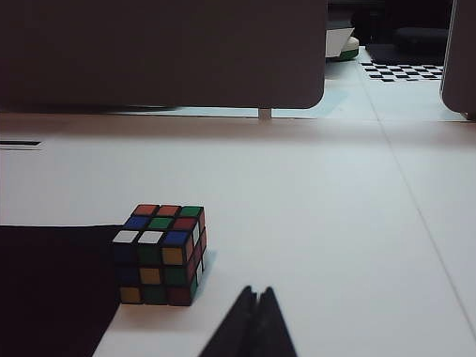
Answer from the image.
Input: Which way is the cube seen at <161, 253> from the gripper, left or right?
[A] left [B] right
Output: A
Input: Determine if the end effector, advanced 8cm along its pointing direction, would still be short of the cube seen at <161, 253>.
[A] Yes [B] No
Output: A
